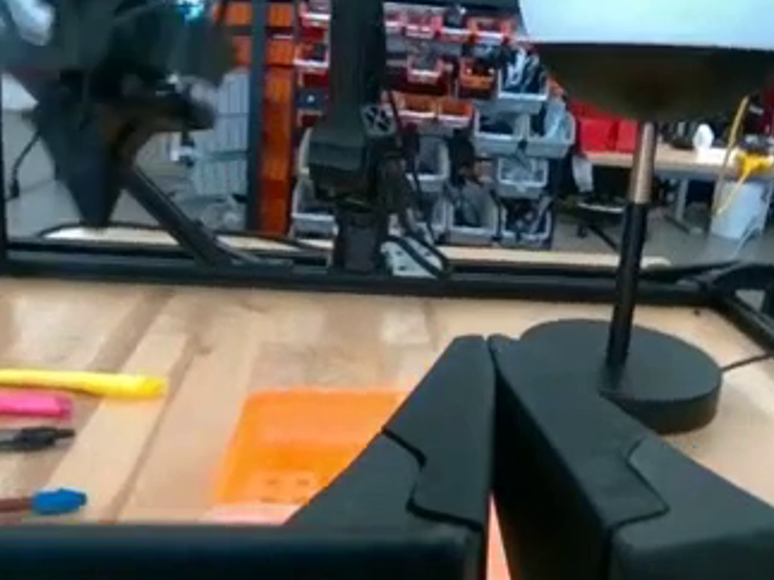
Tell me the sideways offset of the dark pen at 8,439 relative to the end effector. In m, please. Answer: 0.246 left
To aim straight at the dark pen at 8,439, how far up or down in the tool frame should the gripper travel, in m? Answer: 0.217 down
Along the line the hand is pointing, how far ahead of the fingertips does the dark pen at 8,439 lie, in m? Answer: 0.285
